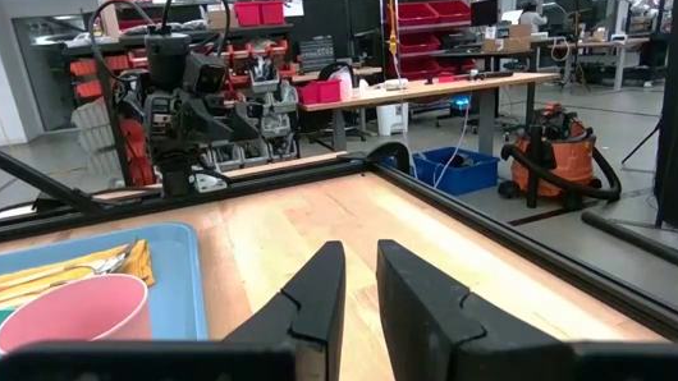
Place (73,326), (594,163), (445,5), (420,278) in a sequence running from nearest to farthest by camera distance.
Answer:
(420,278), (73,326), (594,163), (445,5)

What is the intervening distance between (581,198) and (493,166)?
0.514m

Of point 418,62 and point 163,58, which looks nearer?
point 163,58

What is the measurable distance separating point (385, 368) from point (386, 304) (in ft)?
0.912

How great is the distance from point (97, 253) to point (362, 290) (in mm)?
358

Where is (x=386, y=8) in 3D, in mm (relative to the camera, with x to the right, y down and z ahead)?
(397, -1531, 3478)

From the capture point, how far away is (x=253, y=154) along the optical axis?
225.0 cm

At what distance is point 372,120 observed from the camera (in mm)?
3652

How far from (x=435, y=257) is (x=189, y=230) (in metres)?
0.322

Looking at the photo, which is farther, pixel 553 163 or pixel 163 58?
pixel 553 163

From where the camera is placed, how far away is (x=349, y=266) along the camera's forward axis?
48.8cm

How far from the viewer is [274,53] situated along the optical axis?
6.673ft

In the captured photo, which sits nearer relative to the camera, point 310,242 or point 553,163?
point 310,242

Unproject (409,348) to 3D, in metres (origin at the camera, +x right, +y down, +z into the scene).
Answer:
(0.013, 0.030, 0.080)

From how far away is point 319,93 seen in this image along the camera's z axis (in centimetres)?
221.6

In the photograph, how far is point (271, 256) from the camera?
519 mm

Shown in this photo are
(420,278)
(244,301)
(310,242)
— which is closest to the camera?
(420,278)

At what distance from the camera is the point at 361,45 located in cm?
355.6

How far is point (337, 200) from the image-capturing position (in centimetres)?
67.7

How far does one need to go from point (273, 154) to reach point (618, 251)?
1694 millimetres

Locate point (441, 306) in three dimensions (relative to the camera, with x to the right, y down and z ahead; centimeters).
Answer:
(1.7, 1.9, 7.0)

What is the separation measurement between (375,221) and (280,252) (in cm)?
14.6

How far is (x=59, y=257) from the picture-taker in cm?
52.8
